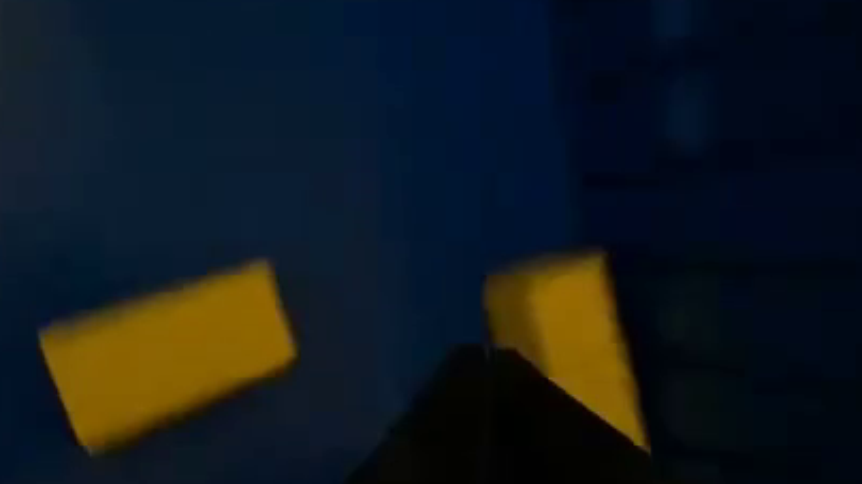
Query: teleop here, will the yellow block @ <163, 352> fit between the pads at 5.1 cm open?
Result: Yep
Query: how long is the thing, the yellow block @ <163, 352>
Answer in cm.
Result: ~5.9 cm
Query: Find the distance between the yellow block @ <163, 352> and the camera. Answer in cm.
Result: ~17.8 cm
